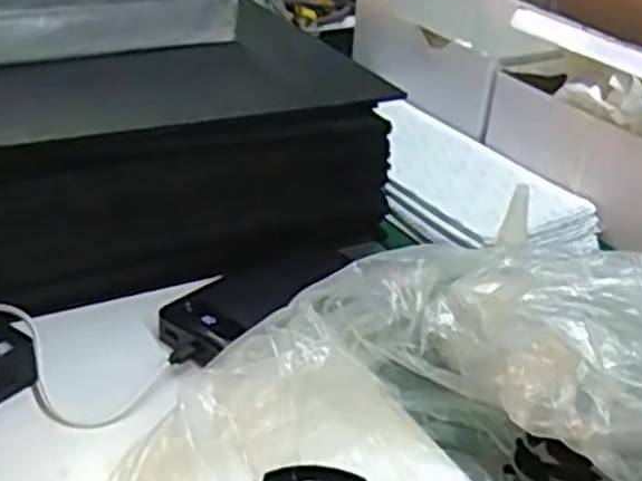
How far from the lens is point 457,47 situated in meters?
0.858

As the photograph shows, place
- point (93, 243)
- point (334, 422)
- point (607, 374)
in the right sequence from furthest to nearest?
point (93, 243)
point (334, 422)
point (607, 374)

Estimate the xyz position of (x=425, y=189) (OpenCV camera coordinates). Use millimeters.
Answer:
(97, -46, 758)

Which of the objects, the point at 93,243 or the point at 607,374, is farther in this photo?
the point at 93,243

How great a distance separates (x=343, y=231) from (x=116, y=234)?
0.177 m

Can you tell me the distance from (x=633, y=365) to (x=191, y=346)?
0.286m

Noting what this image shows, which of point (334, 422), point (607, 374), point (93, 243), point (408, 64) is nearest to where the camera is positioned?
point (607, 374)

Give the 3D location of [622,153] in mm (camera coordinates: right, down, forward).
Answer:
(262, -75, 710)

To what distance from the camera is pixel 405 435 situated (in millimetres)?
497

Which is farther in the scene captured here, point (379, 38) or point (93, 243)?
point (379, 38)

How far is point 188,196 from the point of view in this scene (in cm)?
61.2

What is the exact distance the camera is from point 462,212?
0.715 metres

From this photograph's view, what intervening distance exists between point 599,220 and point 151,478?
46.5 centimetres

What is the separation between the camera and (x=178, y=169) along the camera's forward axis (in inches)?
23.61

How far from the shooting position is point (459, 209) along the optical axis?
723 mm

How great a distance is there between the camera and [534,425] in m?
0.426

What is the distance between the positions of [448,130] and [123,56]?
345 mm

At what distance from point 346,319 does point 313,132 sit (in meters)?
0.174

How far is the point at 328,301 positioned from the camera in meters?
0.522

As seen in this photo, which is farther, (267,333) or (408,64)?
(408,64)

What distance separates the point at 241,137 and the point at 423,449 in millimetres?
261

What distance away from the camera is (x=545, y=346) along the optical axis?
0.426 metres

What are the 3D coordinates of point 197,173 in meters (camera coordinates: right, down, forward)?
(-0.089, -0.048, 0.613)
